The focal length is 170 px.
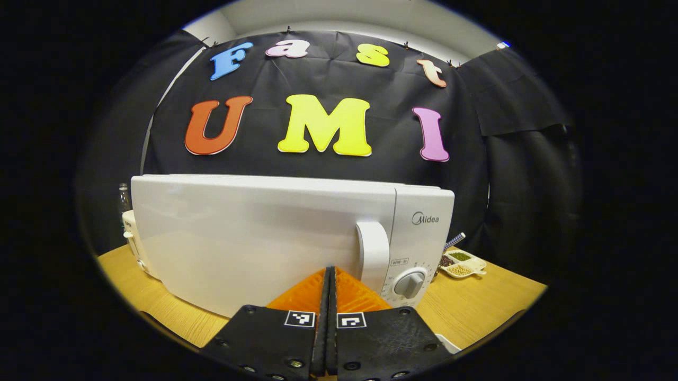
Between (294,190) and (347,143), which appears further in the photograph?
(347,143)

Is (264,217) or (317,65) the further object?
(317,65)

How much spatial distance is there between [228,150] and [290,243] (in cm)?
56.3

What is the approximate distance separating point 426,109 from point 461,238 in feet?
2.211

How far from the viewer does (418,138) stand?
0.599 meters

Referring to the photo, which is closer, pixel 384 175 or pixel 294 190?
pixel 294 190

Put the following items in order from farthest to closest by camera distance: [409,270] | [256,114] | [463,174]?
[463,174] → [256,114] → [409,270]

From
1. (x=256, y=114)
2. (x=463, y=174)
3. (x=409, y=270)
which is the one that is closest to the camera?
(x=409, y=270)

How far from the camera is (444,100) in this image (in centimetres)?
63.0

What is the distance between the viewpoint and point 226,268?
5.03 inches

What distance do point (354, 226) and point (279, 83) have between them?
2.397 ft

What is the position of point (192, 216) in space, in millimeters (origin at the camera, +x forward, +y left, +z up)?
(118, 140, -26)

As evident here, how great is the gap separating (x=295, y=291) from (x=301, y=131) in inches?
22.75

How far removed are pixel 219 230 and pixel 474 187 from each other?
947mm

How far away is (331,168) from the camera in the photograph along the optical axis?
1.899 ft

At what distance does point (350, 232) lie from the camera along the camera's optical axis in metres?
0.138

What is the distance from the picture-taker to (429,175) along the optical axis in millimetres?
608

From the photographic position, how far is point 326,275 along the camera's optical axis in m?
0.124

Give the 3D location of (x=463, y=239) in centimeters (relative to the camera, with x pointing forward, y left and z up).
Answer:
(63.6, -63.0, -26.0)

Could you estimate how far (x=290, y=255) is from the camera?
13.5 centimetres

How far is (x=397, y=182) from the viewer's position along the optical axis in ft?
1.946

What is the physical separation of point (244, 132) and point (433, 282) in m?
0.777

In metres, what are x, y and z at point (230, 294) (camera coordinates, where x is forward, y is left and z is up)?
(0.131, 0.122, -0.132)
